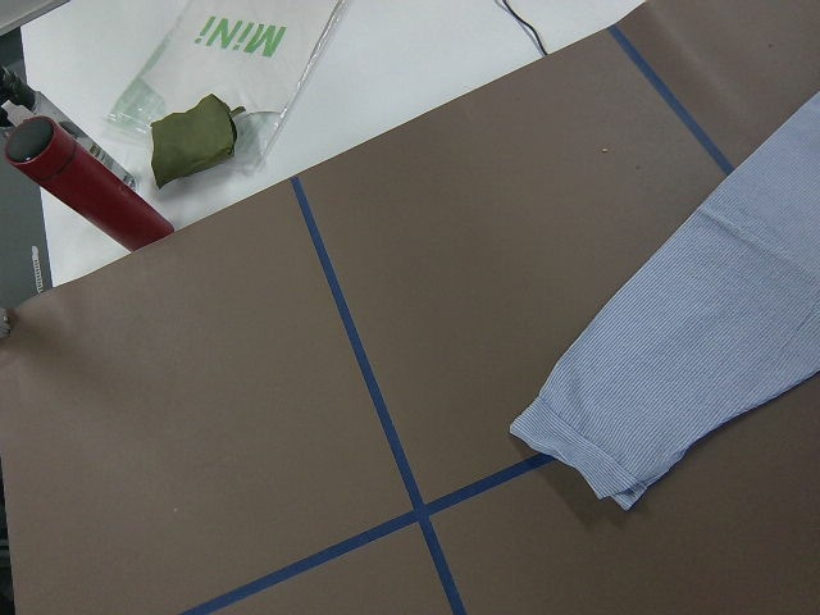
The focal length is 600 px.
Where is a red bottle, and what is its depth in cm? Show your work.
Location: (41, 147)
Edges: (72, 208), (104, 166)
Apparent size = √((104 − 72)² + (208 − 166)²) = 53 px
Real size ≈ 6.0 cm
Depth = focal length × real size ÷ apparent size = 600 × 6.0 ÷ 53 = 67.9 cm
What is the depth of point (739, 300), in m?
0.528
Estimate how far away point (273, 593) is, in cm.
51.8
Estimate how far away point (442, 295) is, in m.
0.592
